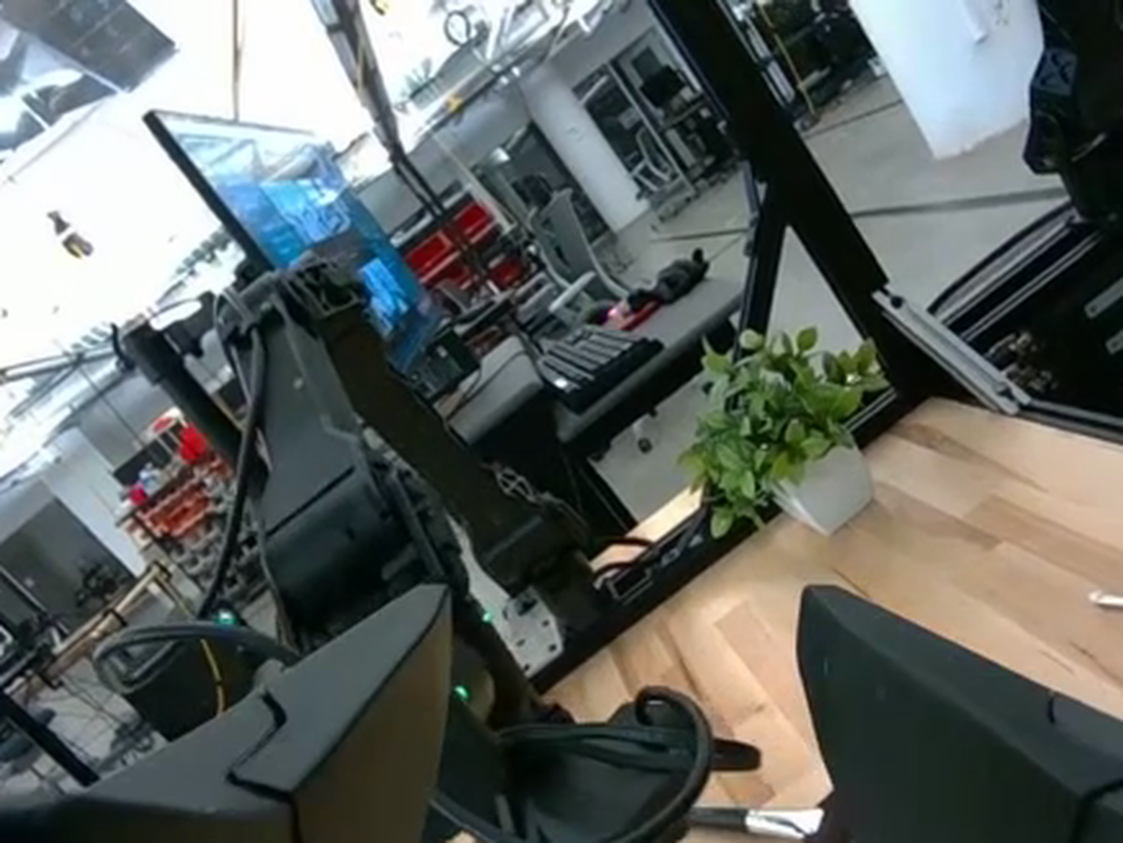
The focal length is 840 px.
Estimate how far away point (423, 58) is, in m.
4.595
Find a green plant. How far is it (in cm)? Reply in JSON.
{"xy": [789, 390], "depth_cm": 62.0}
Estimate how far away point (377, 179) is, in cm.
456.1
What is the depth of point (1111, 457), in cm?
51.7
